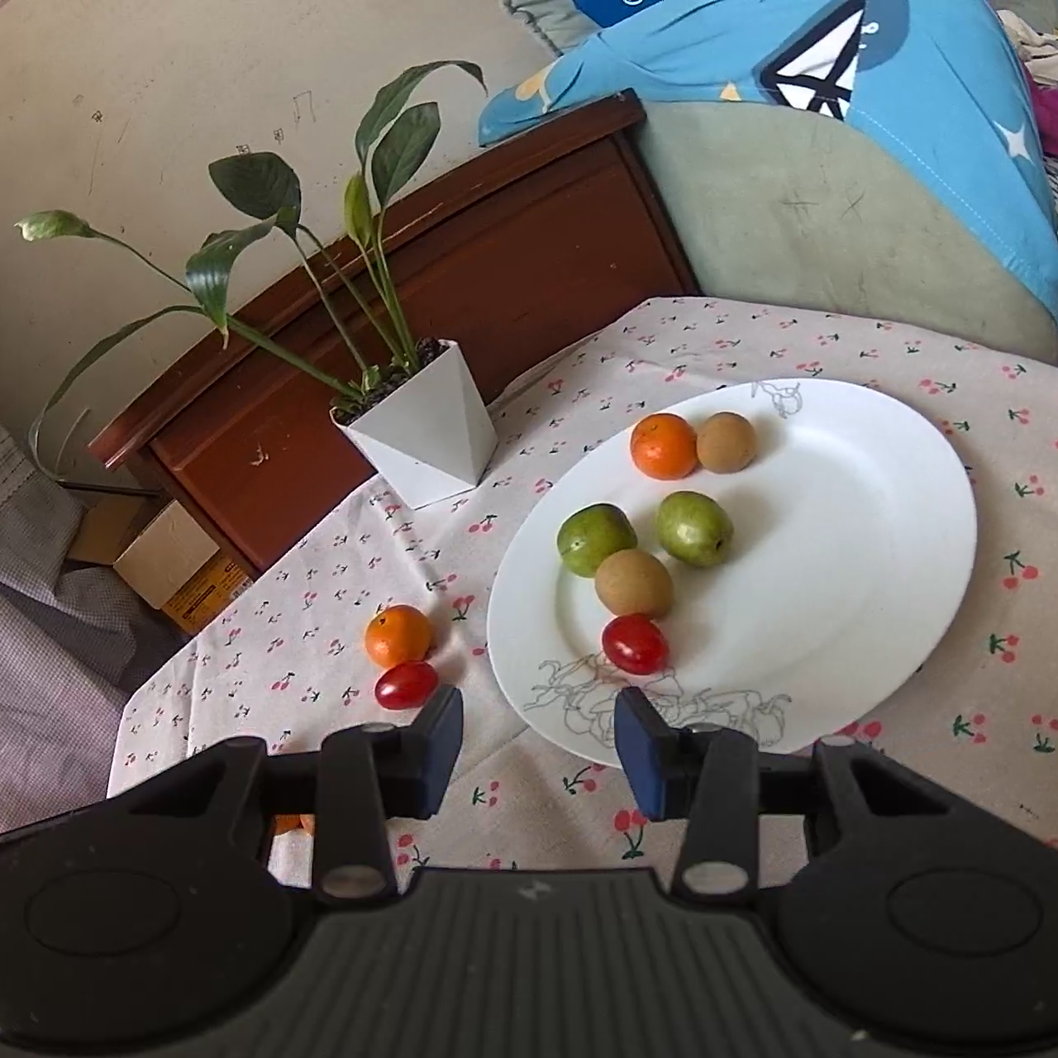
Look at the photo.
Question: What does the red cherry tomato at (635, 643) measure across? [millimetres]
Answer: 21 mm

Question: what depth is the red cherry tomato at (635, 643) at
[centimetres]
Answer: 20.9 cm

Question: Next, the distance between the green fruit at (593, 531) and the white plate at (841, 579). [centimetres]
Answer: 9.9 cm

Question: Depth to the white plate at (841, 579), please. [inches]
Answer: 7.8 in

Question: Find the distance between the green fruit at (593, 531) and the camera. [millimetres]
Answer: 247 mm

